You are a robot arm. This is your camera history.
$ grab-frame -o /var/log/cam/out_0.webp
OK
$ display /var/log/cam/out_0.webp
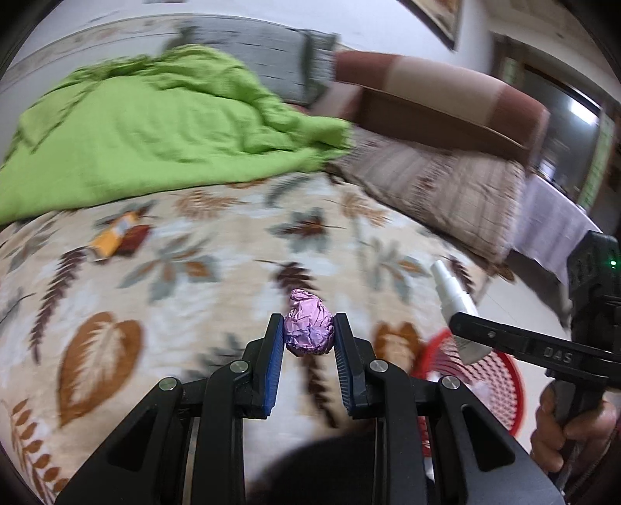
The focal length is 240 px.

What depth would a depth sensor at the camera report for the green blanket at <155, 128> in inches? Its depth is about 18.2in.
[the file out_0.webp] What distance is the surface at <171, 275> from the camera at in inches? Around 11.5in.
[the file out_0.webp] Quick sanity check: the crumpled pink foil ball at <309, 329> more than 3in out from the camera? Yes.
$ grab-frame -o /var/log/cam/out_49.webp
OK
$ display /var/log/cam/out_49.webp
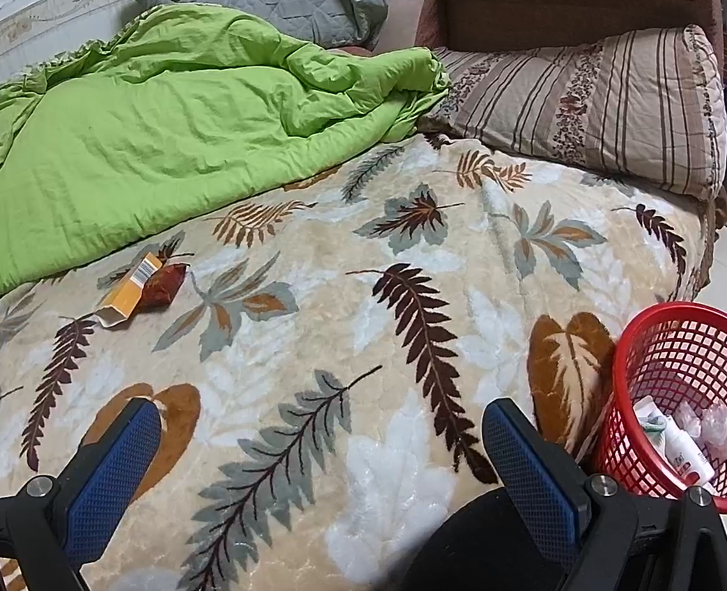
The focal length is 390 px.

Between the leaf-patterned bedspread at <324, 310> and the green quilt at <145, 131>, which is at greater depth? That's the green quilt.
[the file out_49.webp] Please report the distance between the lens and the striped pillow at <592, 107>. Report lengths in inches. It's 20.4in away.
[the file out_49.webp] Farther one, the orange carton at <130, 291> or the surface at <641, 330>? The orange carton at <130, 291> is more distant.
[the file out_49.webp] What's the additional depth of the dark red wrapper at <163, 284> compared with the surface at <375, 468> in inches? 6.4in more distance.
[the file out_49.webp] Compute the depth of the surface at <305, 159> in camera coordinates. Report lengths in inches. About 25.6in.
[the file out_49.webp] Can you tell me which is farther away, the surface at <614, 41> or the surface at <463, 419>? The farther one is the surface at <614, 41>.
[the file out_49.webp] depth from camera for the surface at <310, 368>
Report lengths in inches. Its depth is about 11.9in.
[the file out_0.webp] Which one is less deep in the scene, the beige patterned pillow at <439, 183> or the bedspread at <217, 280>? I'd say the bedspread.
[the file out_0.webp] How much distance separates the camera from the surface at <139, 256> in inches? It's about 12.0in away.
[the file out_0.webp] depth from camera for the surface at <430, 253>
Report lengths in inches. Depth: 18.1in.
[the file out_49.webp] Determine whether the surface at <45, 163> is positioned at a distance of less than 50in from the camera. Yes.
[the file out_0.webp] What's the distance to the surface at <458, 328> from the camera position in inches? I'd say 6.0in.
